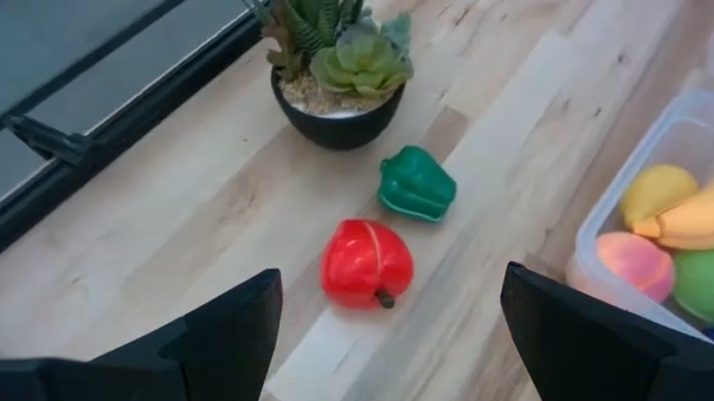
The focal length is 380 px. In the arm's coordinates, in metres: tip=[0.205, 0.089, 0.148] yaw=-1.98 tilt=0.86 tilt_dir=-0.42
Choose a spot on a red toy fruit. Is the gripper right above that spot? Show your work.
Red toy fruit: pixel (368, 260)
Where the gripper would land: (368, 366)
Error right in the picture ≈ 0.000 m
Error up in the picture ≈ 0.052 m
Picture right, in the arm's axes = (cos(yaw), sin(yaw)) = (cos(-1.98), sin(-1.98)) = (-0.398, -0.917)
Picture up, in the arm's axes = (-sin(yaw), cos(yaw)) = (0.917, -0.398)
Move = error right × picture right + error up × picture up = 0.000 × (-0.398, -0.917) + 0.052 × (0.917, -0.398) = (0.048, -0.021) m
Target = tip + move = (0.205, 0.089) + (0.048, -0.021) = (0.253, 0.068) m
Length of the move = √(0.048² + (-0.021)²) = 0.052 m
Lined up (within 0.02 m)? 0.052 ≥ 0.02, so no
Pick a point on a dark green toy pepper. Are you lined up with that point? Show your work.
Dark green toy pepper: pixel (418, 182)
Where the gripper would land: (368, 366)
Error right in the picture ≈ 0.035 m
Error up in the picture ≈ 0.113 m
Picture right, in the arm's axes = (cos(yaw), sin(yaw)) = (cos(-1.98), sin(-1.98)) = (-0.398, -0.917)
Picture up, in the arm's axes = (-sin(yaw), cos(yaw)) = (0.917, -0.398)
Move = error right × picture right + error up × picture up = 0.035 × (-0.398, -0.917) + 0.113 × (0.917, -0.398) = (0.090, -0.077) m
Target = tip + move = (0.205, 0.089) + (0.090, -0.077) = (0.295, 0.012) m
Length of the move = √(0.090² + (-0.077)²) = 0.118 m
Lined up (within 0.02 m)? 0.118 ≥ 0.02, so no
